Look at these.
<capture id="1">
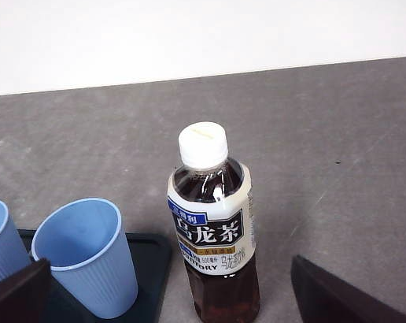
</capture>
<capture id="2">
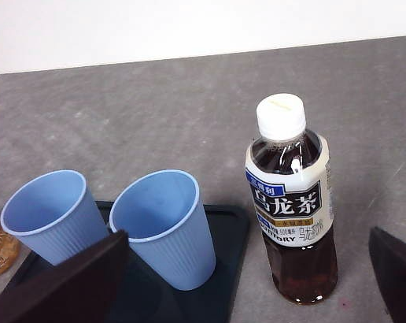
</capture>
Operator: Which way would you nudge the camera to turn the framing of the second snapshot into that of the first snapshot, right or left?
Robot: right
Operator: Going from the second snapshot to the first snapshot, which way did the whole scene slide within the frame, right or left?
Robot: left
